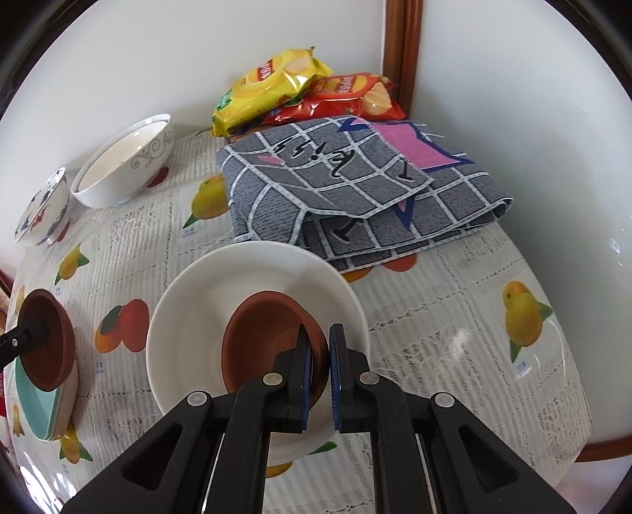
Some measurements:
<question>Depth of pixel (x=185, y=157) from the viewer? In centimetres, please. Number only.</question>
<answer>30.7</answer>
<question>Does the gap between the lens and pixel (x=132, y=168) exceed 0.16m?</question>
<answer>Yes</answer>
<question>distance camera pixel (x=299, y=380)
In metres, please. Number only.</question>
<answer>0.077</answer>
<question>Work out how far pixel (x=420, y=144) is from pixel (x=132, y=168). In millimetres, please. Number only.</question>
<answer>346</answer>
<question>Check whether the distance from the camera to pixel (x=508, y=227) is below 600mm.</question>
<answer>Yes</answer>
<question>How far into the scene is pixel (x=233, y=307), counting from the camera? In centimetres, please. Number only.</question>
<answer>14.9</answer>
